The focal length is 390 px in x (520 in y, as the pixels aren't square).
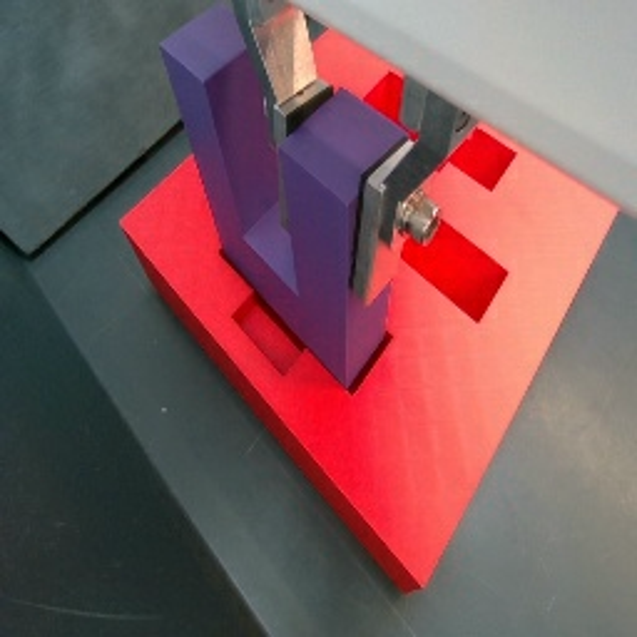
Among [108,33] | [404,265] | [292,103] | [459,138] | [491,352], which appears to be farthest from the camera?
[108,33]

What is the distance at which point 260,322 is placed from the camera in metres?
0.228

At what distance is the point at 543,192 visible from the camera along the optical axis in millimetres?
238

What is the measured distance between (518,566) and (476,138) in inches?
8.01

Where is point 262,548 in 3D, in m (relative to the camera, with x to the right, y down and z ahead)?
(-0.027, 0.095, 0.217)

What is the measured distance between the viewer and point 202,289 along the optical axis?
22.3cm

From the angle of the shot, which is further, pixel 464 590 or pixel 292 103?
pixel 464 590

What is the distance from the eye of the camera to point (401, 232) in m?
0.121

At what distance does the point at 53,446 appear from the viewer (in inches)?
7.08

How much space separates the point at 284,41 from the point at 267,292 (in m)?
0.107

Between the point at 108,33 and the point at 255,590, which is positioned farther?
the point at 108,33

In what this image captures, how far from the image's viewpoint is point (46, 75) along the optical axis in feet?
0.980

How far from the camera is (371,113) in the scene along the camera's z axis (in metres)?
0.132

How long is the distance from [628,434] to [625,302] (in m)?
0.075

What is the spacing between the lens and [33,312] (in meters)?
0.258

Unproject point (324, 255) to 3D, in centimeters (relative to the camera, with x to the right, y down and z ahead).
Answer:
(0.5, -1.8, 14.3)

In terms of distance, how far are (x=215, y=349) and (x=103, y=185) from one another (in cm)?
18.3

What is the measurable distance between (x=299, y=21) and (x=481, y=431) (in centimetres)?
15.2

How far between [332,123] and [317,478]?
0.445 feet

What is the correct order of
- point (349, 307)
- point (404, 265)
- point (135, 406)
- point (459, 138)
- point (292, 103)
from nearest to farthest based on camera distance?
point (459, 138)
point (292, 103)
point (349, 307)
point (404, 265)
point (135, 406)

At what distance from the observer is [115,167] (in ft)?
1.083

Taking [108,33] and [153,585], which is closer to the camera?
[153,585]

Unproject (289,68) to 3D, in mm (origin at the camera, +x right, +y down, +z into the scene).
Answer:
(-7, -62, 127)
